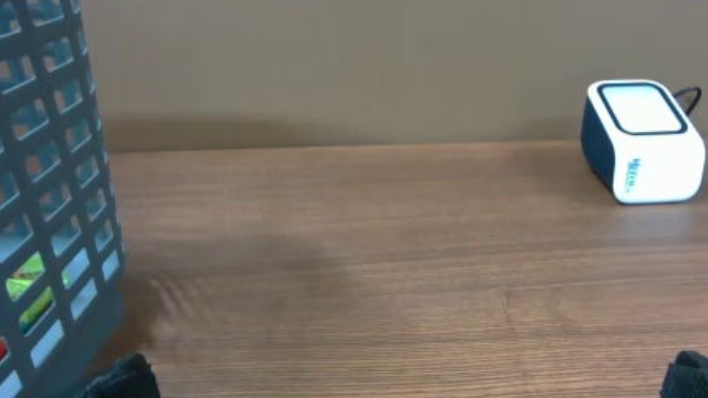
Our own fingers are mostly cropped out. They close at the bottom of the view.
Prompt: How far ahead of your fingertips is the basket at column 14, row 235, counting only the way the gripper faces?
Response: 14.5 cm ahead.

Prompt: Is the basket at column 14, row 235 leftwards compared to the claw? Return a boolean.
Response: true

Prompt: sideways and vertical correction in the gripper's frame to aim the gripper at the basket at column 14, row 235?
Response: Move 19.6 cm left and 5.3 cm down.

